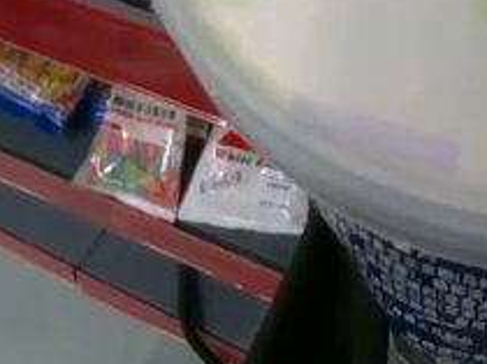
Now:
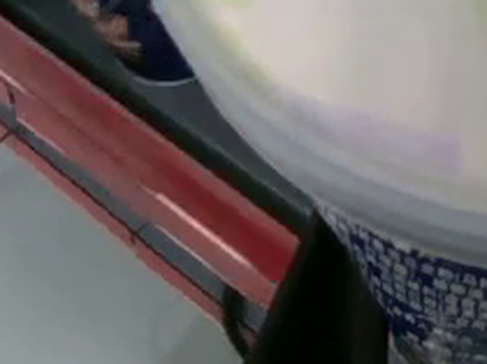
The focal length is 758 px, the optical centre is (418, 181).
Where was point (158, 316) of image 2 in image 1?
[118, 345]
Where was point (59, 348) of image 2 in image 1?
out of view
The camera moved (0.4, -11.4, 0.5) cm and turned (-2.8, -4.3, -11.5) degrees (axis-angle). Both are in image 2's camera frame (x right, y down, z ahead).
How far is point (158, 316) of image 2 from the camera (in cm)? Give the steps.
In image 1: (118, 345)
Lens distortion: small
Without the rotation = (118, 345) rotated by (2.8, 4.3, 11.5) degrees = (162, 248)
Parallax in y = 248 − 316 = -68 px
Pixels from centre = 248 − 181 = 67 px
Depth = (focal length × move down − pixels from centre × move ahead) / parallax = (758 × (-11.4) − 67 × 0.5) / (-68) = (-8641.2 − 33.5) / (-68) = -8674.7 / (-68) = 127.6 cm
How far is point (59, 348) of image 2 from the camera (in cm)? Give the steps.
In image 1: out of view, so can't triangulate
Depth ≈ 128.7 cm
